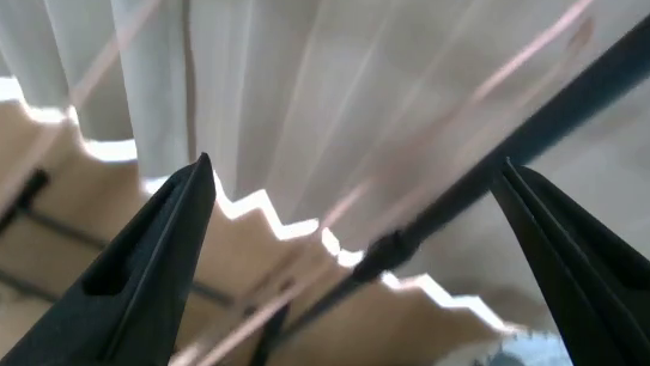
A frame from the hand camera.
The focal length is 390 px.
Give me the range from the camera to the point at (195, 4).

661 millimetres

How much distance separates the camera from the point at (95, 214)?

1060 millimetres

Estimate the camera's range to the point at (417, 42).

563 millimetres

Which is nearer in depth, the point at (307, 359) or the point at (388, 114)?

The point at (388, 114)

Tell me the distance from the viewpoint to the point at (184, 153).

1050 millimetres

